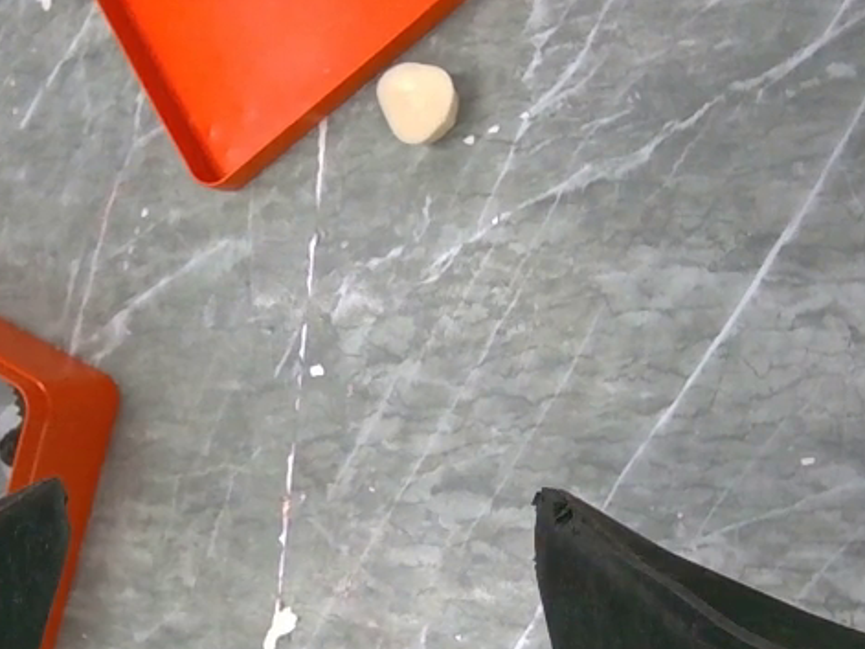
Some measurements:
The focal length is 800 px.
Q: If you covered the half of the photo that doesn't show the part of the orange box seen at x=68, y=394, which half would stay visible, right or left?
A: Left.
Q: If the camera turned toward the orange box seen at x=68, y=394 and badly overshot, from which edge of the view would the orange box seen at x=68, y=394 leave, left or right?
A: Right.
